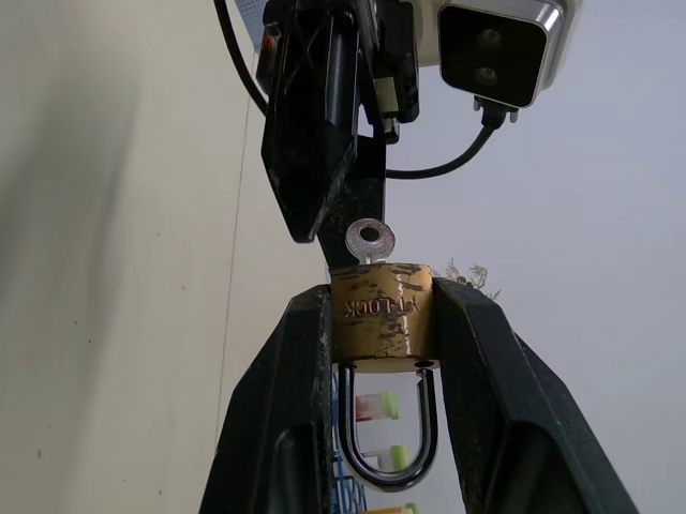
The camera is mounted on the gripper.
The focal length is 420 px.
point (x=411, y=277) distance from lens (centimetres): 9.6
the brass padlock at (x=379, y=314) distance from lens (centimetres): 9.1
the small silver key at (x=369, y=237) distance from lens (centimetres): 11.2
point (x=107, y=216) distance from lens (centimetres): 25.9
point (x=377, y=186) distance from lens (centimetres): 17.5
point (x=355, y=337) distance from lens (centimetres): 9.1
